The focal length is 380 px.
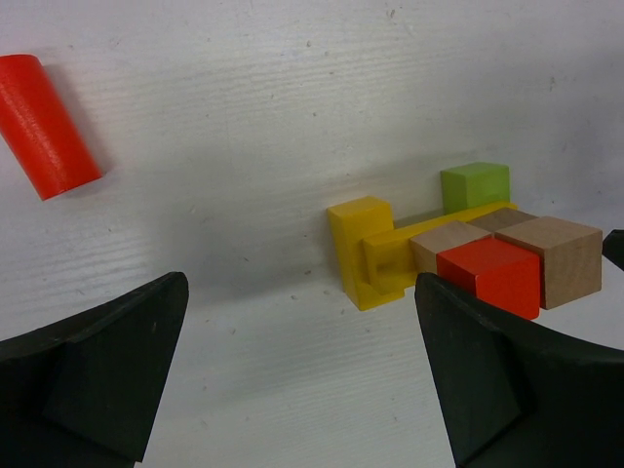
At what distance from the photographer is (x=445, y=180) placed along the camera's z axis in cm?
20.8

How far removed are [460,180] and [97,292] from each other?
18.7 cm

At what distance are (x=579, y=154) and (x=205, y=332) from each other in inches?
9.74

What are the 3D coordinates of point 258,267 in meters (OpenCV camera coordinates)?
(-0.031, 0.016, 0.197)

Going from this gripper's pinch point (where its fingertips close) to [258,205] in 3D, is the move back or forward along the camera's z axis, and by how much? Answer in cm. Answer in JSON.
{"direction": "forward", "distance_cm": 4.1}

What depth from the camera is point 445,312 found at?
0.386 ft

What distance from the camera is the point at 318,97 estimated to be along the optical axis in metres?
0.184

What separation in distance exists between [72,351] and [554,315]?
0.284 metres

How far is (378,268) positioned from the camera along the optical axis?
17.2cm

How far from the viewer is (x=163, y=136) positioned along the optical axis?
171mm

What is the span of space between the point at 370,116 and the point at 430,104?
3.6 centimetres

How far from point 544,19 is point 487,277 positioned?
0.169m

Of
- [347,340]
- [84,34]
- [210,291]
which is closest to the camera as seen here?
[84,34]

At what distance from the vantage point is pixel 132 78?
0.163 m

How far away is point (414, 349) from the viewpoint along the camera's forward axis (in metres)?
0.235

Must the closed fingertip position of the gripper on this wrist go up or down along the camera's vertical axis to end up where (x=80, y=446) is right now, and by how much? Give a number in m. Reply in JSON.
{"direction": "down", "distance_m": 0.022}

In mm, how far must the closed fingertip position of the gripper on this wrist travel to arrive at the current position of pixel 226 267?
60

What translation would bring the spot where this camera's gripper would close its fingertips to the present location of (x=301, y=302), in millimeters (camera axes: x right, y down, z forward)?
(-1, 11, 60)

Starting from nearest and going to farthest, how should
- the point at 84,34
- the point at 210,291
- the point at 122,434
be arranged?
the point at 122,434, the point at 84,34, the point at 210,291

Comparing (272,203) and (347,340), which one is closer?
(272,203)

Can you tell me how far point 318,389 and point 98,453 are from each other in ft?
0.488

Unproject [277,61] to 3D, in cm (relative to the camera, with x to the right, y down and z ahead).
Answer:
(-1.9, -8.1, 17.5)

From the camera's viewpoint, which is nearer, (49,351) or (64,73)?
(49,351)

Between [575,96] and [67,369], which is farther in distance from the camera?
[575,96]

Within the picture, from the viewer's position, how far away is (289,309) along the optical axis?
8.16 inches

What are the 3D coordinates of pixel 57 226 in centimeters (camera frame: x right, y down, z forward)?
(-11.8, -0.5, 16.9)

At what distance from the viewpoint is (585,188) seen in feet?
0.795
